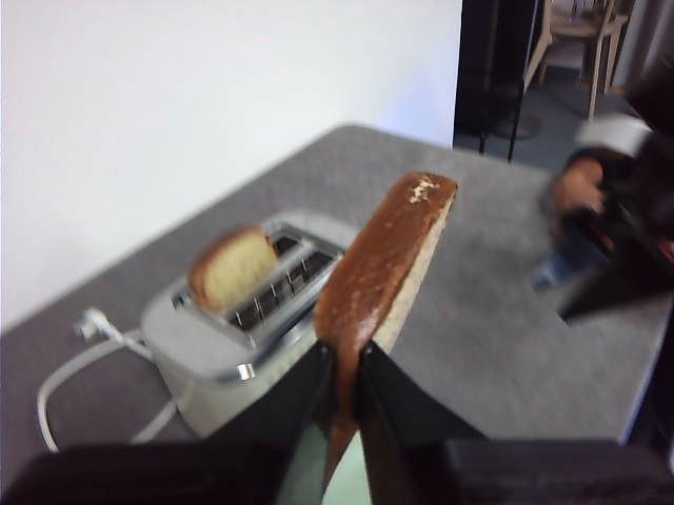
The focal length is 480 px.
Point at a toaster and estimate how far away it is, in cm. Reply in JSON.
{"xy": [221, 360], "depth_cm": 43.1}
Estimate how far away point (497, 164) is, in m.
1.02
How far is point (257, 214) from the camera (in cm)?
93.8
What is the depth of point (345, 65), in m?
1.19
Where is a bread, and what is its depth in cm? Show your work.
Pixel: (233, 267)
Opposite edges: (193, 299), (268, 240)
Apparent size = sqrt((268 - 193)^2 + (299 - 240)^2) = 95 px
Actual size: about 10.2 cm
Distance = focal length * actual size / apparent size = 480 * 10.2 / 95 = 51.5 cm
